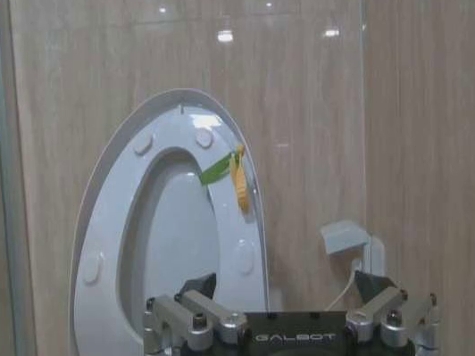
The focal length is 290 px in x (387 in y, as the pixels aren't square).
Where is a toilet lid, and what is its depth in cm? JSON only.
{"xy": [154, 228], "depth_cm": 62.1}
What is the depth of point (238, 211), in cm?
56.1
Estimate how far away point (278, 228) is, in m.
0.89
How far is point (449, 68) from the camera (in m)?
0.49
